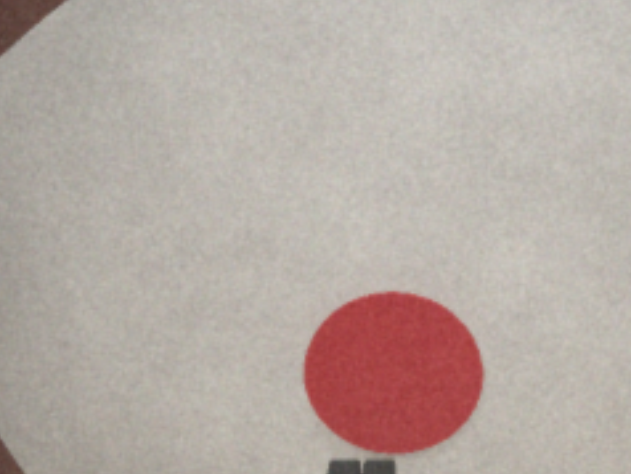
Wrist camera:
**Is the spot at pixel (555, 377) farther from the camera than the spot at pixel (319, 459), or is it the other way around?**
the spot at pixel (319, 459)

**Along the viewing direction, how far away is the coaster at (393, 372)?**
approx. 8.9 inches

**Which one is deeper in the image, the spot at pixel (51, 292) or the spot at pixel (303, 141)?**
the spot at pixel (51, 292)

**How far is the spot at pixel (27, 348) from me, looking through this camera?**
approx. 10.7 inches

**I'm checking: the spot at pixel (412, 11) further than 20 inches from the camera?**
no

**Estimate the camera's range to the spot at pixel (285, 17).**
approx. 8.2 inches

